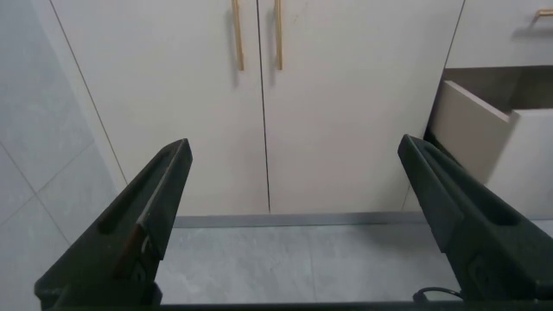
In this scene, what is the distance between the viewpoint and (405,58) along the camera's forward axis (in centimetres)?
56.6

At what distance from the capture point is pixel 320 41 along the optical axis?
54.7cm

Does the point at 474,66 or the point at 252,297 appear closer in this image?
the point at 474,66

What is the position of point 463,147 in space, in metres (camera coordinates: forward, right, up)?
(0.560, 0.386, 0.025)

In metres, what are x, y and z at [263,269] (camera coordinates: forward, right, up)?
(0.811, -0.032, -0.319)

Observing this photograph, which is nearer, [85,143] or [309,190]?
[85,143]

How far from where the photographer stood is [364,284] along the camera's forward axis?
0.77m

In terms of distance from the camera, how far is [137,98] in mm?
616

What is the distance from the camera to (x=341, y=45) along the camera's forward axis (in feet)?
1.81

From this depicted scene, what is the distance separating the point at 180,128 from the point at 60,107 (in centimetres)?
23.9

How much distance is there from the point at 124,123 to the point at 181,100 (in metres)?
0.15

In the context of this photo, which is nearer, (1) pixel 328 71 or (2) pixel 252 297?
(1) pixel 328 71

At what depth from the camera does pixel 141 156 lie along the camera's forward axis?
708 mm

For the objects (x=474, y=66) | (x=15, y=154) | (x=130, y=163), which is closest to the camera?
(x=15, y=154)

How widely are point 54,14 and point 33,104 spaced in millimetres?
176

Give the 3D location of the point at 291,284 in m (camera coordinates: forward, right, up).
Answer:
(0.772, 0.048, -0.348)

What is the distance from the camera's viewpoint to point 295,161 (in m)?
0.72

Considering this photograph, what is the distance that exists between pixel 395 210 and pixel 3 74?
92.8 centimetres

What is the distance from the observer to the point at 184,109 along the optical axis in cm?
63.1

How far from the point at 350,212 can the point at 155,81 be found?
667mm

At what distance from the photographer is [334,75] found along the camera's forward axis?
587 millimetres

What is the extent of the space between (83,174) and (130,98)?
21.0 centimetres

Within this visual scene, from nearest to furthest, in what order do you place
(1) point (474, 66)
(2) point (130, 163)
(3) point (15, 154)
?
(3) point (15, 154)
(1) point (474, 66)
(2) point (130, 163)
